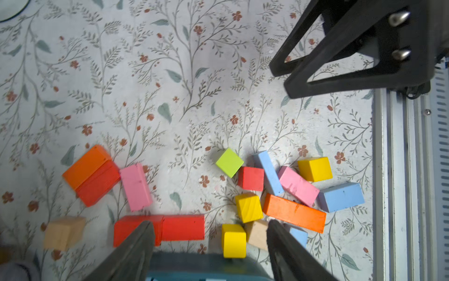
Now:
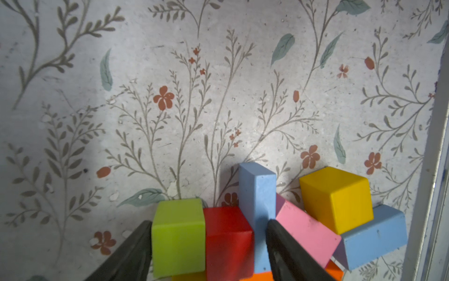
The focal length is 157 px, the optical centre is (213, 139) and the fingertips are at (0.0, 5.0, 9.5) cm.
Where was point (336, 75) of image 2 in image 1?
[312, 112]
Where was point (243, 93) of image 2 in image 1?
[268, 119]
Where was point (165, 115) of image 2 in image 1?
[234, 126]
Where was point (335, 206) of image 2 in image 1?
[312, 168]
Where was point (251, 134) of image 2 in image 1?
[272, 137]
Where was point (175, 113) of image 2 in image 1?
[238, 126]
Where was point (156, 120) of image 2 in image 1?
[230, 128]
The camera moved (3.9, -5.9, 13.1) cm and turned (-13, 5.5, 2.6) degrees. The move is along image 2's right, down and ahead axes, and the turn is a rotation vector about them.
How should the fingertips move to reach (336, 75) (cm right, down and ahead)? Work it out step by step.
Same point in image 1: (312, 112)
Lens distortion: small
Without the rotation = (312, 112) rotated by (13, -5.5, -2.6) degrees = (296, 71)
Disparity in x = 296 - 336 = -40 px
Pixels from centre = 296 - 213 = 83 px
Depth = (focal length * move right - pixels from centre * move ahead) / disparity = (157 * 3.9 - 83 * 13.1) / (-40) = (612.3 - 1087.3) / (-40) = -475 / (-40) = 11.9 cm
Right of the camera ~ 9.3 cm
Down from the camera ~ -4.6 cm
From the fingertips = (right, down, depth) - fingertips = (9.3, -4.6, 11.9) - (0.0, 5.0, 9.5) = (9.3, -9.6, 2.4) cm
Between the fingers? no
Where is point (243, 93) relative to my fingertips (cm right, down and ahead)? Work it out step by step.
Same point in image 1: (268, 119)
Lens distortion: small, but non-square pixels can throw off triangulation
Estimated depth ~ 10.9 cm
Right of the camera ~ 2.1 cm
Down from the camera ~ -3.0 cm
From the fingertips = (right, down, depth) - fingertips = (2.1, -3.0, 10.9) - (0.0, 5.0, 9.5) = (2.1, -8.0, 1.4) cm
Between the fingers? no
